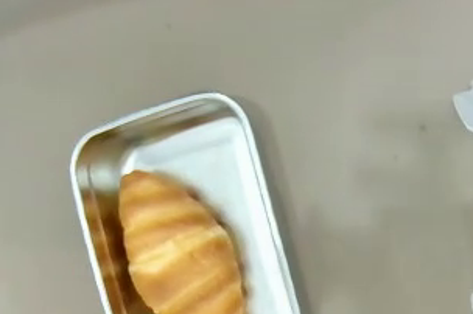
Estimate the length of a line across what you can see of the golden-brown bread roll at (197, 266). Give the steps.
Actual size ≈ 7.1 cm
Edge pixels: (132, 278), (237, 259)
Apparent size = sqrt((237 - 132)^2 + (278 - 259)^2) = 107 px
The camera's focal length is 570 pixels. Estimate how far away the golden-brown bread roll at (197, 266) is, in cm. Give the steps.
Distance = focal length * actual size / apparent size = 570 * 7.1 / 107 = 37.8 cm
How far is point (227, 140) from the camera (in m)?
0.39
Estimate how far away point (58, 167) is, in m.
0.41
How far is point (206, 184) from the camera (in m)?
0.39
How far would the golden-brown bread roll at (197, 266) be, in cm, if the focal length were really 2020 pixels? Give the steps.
Distance = focal length * actual size / apparent size = 2020 * 7.1 / 107 = 134.0 cm
